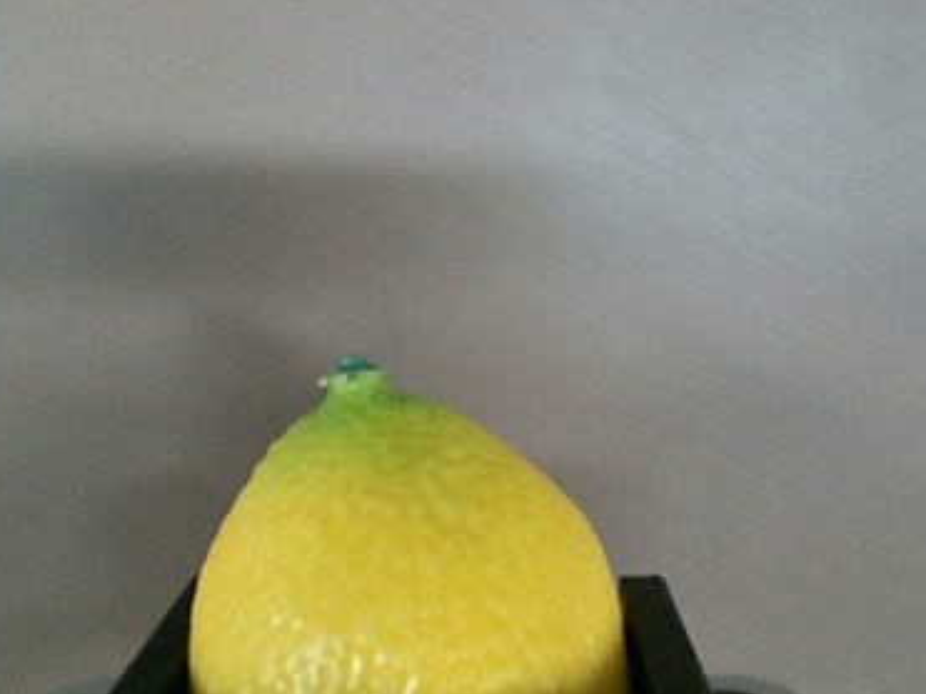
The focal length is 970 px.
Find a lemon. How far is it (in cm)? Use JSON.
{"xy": [405, 655], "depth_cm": 11.8}
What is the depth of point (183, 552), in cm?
24.1
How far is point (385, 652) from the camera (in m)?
0.118
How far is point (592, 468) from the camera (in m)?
0.238
